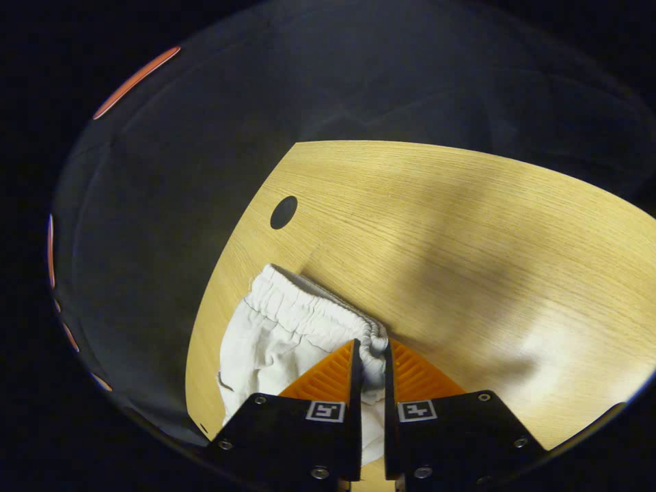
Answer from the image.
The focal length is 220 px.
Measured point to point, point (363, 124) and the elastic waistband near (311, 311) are 15.6 inches apart.
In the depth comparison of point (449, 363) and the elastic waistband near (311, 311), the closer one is point (449, 363).
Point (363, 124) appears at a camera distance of 14.5 inches.
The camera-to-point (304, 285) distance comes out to 6.8 inches.
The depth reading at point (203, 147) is 10.7 inches.
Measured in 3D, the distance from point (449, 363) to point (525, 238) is 4.3 inches.
